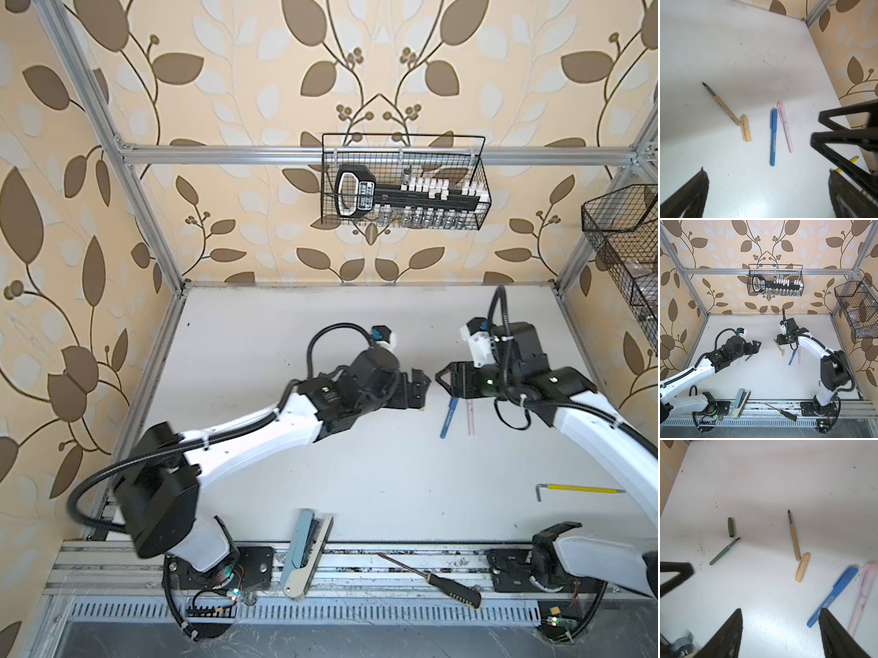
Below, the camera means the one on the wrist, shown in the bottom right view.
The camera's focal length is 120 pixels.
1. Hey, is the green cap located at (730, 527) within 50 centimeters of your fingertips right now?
Yes
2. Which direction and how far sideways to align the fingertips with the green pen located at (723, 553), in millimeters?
Left: 163 millimeters
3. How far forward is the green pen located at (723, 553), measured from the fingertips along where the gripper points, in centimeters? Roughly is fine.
Around 24 centimeters
